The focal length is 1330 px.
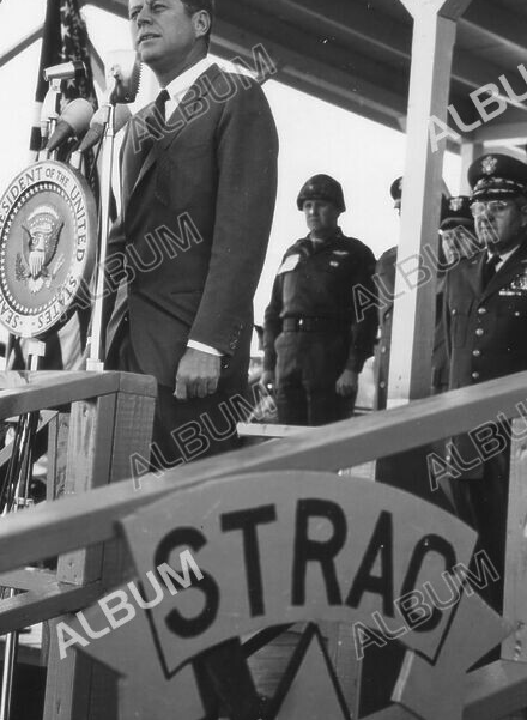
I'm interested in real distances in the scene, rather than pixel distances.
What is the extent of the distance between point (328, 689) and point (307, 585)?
0.16 m

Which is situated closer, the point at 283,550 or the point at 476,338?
the point at 283,550

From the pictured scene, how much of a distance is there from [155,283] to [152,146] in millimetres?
307

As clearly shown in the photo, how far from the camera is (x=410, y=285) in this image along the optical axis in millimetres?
4324

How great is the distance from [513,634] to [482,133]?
8.92 m

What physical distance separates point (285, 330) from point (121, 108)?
3.63 m

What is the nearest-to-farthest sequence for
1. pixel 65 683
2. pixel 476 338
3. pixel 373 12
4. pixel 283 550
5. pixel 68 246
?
pixel 283 550
pixel 65 683
pixel 68 246
pixel 476 338
pixel 373 12

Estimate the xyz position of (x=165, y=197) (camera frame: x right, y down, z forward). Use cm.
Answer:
(-22, -36, 296)

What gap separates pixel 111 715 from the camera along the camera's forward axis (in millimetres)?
2739

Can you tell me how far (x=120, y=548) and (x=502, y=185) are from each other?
2439 mm

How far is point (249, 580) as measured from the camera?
1.79m

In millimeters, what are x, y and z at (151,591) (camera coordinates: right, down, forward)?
(-142, 293, 1677)

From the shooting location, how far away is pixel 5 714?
337 centimetres

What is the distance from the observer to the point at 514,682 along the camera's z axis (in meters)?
2.15

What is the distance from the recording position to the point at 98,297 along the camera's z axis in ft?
10.2

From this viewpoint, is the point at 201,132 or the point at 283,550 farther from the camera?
the point at 201,132

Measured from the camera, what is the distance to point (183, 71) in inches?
117

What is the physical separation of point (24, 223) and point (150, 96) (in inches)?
177

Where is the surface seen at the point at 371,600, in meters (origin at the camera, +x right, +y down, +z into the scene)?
(0.16, 0.35, 1.91)

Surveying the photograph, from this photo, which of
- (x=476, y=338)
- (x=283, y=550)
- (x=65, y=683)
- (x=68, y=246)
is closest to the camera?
(x=283, y=550)

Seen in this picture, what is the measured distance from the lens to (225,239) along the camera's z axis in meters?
2.82

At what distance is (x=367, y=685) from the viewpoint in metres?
4.35

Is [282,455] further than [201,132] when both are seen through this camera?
No
